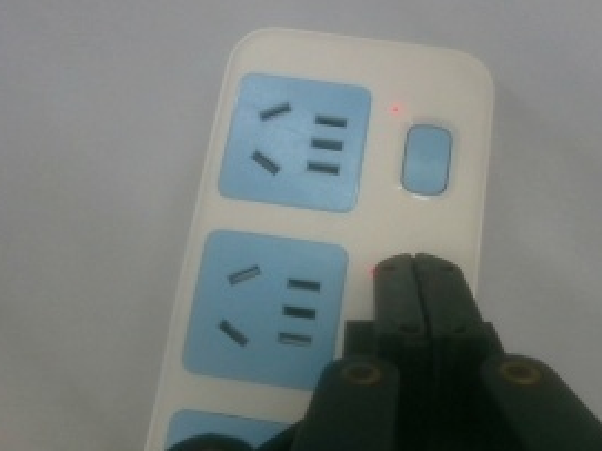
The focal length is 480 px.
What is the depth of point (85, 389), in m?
0.138
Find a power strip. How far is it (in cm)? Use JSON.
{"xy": [345, 167], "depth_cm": 12.1}
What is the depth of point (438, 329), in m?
0.078
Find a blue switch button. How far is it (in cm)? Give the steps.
Position in the image: (427, 149)
Edge pixels: (404, 157), (450, 162)
Size in the image = √((450 - 404)² + (162 - 157)²) = 46 px
Real size ≈ 1.2 cm
Distance = focal length · real size / size in the image = 480 · 1.2 / 46 = 12.5 cm
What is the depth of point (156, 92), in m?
0.157
